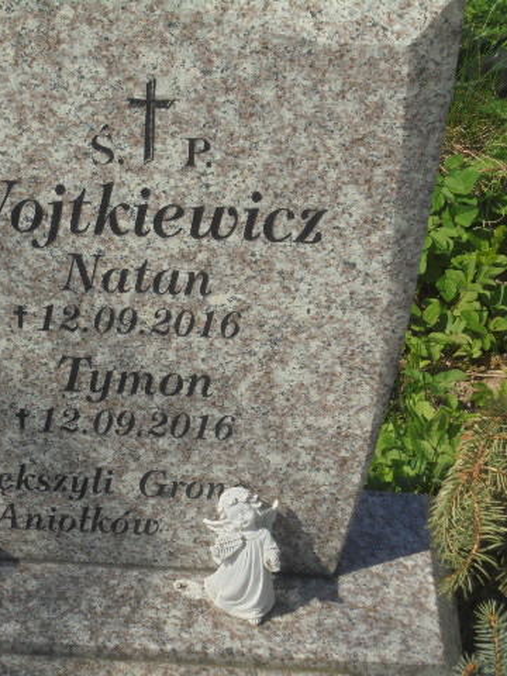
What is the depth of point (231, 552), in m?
1.407
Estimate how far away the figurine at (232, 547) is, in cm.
143.8
